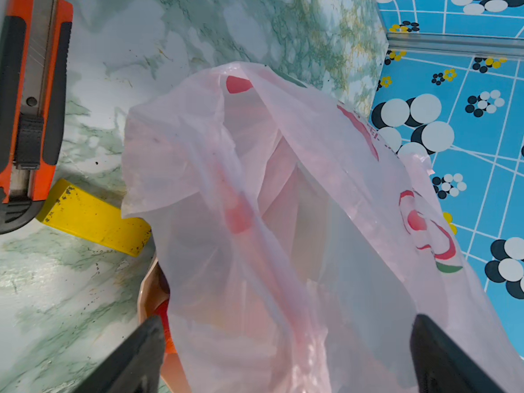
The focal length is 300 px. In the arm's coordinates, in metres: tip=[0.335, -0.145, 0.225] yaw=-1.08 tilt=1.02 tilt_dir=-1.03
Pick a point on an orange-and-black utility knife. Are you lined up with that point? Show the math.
Orange-and-black utility knife: at (10, 174)
Going straight down, the gripper lands at: (15, 174)
Error right in the picture ≈ -0.004 m
Error up in the picture ≈ 0.002 m
Picture right, in the arm's axes = (cos(yaw), sin(yaw)) = (cos(-1.08), sin(-1.08)) = (0.471, -0.882)
Picture up, in the arm's axes = (-sin(yaw), cos(yaw)) = (0.882, 0.471)
Move = error right × picture right + error up × picture up = -0.004 × (0.471, -0.882) + 0.002 × (0.882, 0.471) = (0.000, 0.004) m
New position = tip + move = (0.335, -0.145) + (0.000, 0.004) = (0.335, -0.141) m
Length of the move = √(0.000² + 0.004²) = 0.004 m
Lined up (within 0.02 m)? 0.004 < 0.02, so yes
